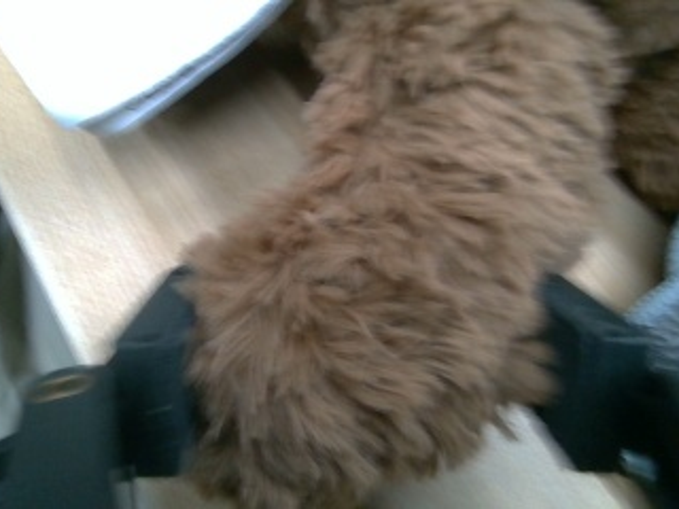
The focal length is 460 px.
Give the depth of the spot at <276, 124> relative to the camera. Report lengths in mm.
The camera is 147 mm from the spot at <276, 124>.
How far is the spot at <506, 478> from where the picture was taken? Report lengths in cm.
9.2 cm.
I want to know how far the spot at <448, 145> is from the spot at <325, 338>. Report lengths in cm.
roughly 3.8 cm
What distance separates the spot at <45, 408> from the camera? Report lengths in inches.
2.3 in.
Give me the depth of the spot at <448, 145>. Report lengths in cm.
Somewhere near 7.7 cm.
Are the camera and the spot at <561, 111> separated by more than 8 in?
No
